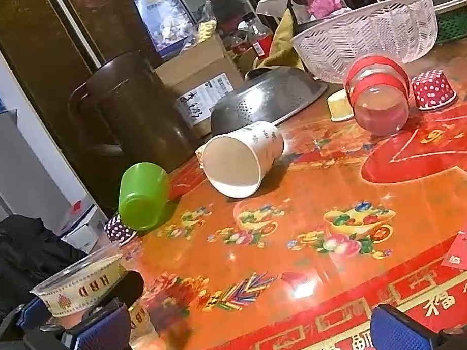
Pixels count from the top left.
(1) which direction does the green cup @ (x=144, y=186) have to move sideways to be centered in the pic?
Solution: right
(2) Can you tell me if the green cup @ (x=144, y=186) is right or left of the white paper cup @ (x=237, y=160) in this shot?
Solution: left
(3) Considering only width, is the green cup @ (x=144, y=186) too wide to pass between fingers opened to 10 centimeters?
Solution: no
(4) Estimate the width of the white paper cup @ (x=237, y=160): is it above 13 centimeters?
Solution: no
